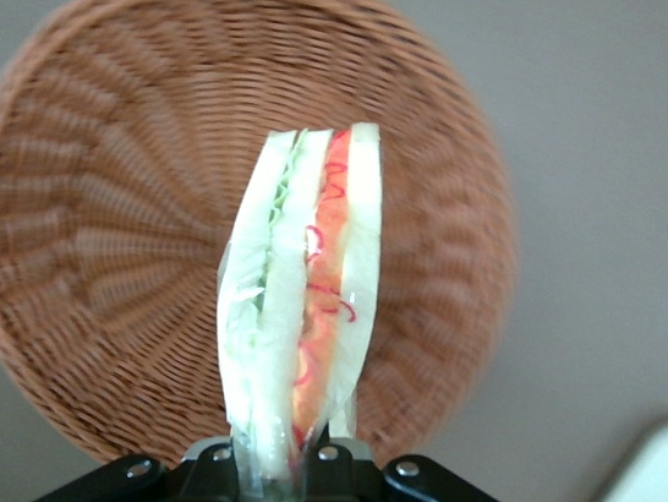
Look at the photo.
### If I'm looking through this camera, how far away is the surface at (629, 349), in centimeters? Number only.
31.1

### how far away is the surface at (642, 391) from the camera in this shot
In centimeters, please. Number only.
31.5

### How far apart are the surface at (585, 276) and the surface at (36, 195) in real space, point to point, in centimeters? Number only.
33.7

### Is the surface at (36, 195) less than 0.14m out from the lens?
no

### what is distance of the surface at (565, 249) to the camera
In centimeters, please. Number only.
30.1

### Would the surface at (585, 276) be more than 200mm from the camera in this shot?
yes

